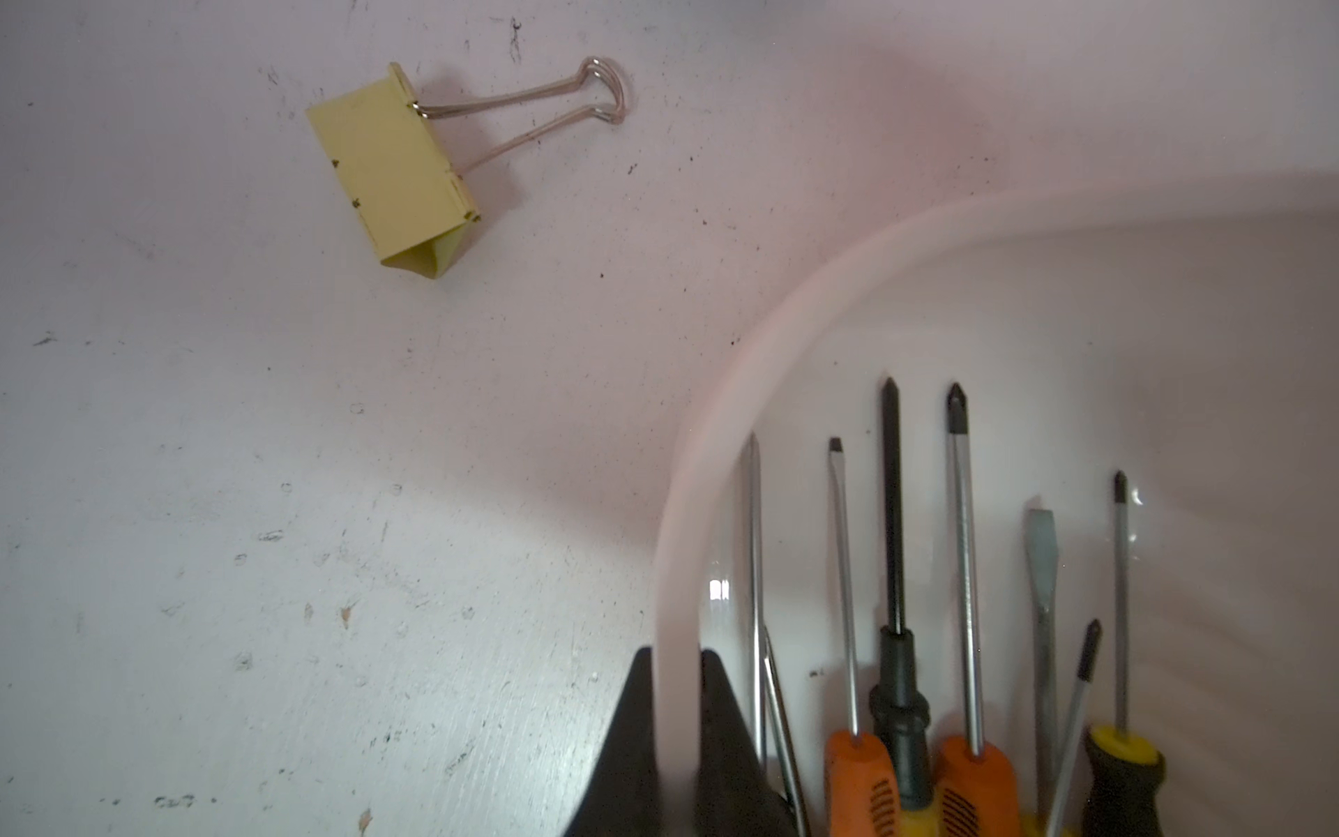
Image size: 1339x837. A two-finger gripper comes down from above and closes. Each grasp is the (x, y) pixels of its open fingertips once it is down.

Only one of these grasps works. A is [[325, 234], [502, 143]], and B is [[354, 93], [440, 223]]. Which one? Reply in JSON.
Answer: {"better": "A", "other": "finger_hits_object"}

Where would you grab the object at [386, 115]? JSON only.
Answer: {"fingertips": [[345, 234], [489, 155]]}

